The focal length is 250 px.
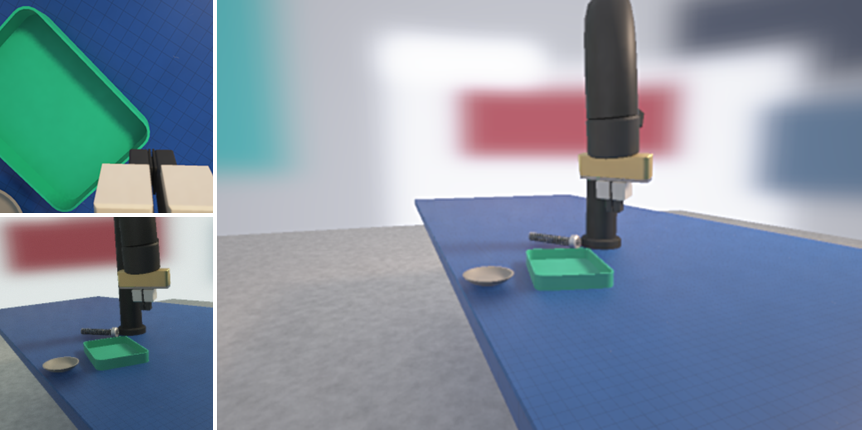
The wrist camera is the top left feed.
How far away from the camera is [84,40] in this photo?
9.33 inches

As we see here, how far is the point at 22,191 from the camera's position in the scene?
0.876 ft

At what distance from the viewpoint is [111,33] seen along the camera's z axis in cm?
23.2

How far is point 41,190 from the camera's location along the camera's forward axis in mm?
242

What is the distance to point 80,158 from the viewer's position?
9.85 inches

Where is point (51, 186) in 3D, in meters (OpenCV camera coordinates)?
(-0.056, 0.082, 0.258)

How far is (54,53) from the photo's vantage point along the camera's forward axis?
239mm

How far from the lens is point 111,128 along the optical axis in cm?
24.2

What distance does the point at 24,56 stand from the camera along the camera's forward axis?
24.4 cm

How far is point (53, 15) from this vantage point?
0.780 ft

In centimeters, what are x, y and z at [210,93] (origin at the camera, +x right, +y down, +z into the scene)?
(9.8, -1.2, 22.7)
